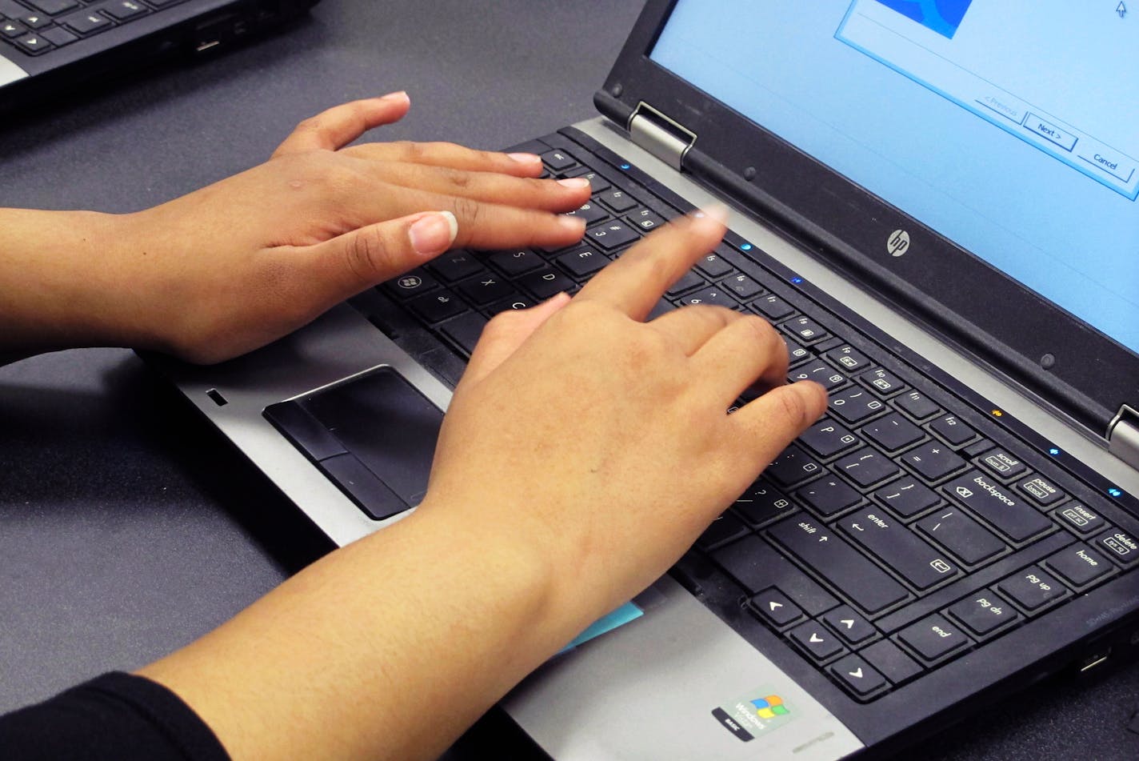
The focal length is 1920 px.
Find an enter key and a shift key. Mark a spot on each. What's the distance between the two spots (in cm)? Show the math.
Enter key: at (899, 548), depth ~ 64.1 cm
Shift key: at (840, 564), depth ~ 63.5 cm
Gap in the image plane ~ 2.1 cm
Depth gap = 64.1 - 63.5 = 0.6 cm
Straight-line distance = sqrt(gap in the image plane**2 + depth gap**2) = sqrt(2.1**2 + 0.6**2) = 2.2 cm
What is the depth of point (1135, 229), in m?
0.680
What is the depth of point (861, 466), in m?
0.672
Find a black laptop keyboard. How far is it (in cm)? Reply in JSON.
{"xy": [851, 488], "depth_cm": 66.3}
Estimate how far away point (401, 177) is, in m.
0.756
